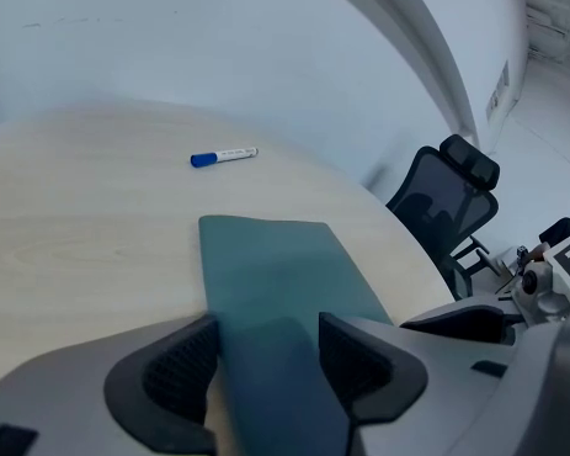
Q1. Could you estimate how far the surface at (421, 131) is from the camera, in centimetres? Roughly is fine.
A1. ~120 centimetres

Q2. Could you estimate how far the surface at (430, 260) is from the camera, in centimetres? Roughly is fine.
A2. ~34 centimetres

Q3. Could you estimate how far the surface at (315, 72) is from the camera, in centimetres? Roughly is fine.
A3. ~63 centimetres

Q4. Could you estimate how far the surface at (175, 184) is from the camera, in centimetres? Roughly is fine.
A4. ~20 centimetres

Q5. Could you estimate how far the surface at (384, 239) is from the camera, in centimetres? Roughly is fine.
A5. ~31 centimetres

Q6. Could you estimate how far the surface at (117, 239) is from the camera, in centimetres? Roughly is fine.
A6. ~12 centimetres

